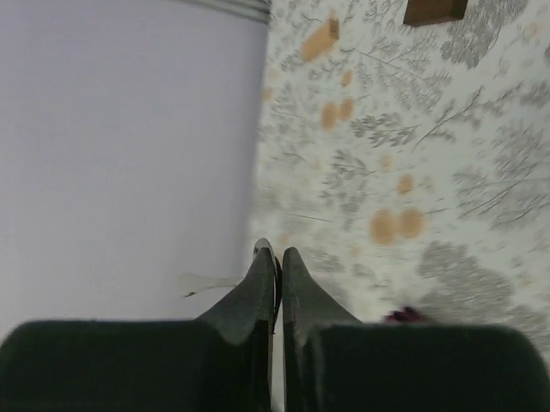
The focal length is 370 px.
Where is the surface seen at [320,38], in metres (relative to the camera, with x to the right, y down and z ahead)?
(0.063, -0.228, 0.504)

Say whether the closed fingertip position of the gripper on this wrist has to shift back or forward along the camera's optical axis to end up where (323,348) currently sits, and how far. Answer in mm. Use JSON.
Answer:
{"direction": "back", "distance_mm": 117}

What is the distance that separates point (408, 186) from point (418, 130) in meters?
0.053

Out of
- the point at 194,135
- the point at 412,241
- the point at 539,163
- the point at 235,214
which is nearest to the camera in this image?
the point at 539,163

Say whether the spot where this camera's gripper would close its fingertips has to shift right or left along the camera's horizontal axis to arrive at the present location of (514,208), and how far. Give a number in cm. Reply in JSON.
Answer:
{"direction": "right", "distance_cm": 17.0}

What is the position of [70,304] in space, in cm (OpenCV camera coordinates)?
(-36.8, 17.7, 66.8)

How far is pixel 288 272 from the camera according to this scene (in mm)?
113

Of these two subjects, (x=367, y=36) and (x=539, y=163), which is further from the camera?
(x=367, y=36)

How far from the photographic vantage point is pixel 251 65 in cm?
74.6

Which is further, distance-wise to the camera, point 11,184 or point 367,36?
point 11,184

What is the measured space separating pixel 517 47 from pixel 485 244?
0.146m

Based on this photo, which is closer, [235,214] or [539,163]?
[539,163]

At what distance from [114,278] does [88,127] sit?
10.89 inches

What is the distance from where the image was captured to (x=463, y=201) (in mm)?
298

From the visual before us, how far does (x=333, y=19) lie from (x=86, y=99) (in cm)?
42.7

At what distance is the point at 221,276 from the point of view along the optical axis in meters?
0.788

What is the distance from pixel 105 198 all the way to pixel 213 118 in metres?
0.250

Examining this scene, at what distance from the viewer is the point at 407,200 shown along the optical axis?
351mm

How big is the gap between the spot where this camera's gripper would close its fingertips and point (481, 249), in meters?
0.206

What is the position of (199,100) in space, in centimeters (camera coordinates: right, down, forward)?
(-14.3, -20.1, 71.5)

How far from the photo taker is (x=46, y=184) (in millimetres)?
624

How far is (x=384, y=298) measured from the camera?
36.9 centimetres

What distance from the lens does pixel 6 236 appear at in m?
0.610

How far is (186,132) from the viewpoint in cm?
71.3

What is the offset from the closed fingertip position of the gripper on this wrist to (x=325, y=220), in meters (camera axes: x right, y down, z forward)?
(0.062, -0.002, 0.321)

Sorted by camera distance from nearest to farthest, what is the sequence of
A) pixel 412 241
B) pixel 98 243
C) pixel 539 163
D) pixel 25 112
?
1. pixel 539 163
2. pixel 412 241
3. pixel 25 112
4. pixel 98 243

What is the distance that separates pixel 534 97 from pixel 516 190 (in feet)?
0.216
